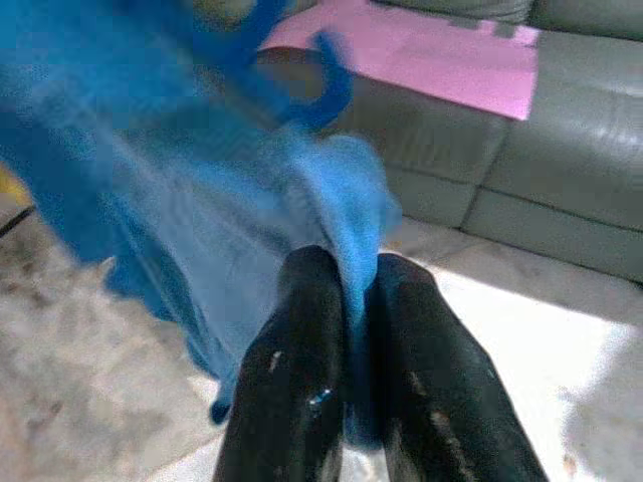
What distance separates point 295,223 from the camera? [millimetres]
96 millimetres.

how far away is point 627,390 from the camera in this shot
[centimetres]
80.8 centimetres.

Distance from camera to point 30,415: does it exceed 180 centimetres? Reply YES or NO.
NO.

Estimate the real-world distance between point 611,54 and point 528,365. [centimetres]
69.7 centimetres.

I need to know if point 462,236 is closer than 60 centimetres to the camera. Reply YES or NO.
NO.

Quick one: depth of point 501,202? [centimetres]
89.1 centimetres.

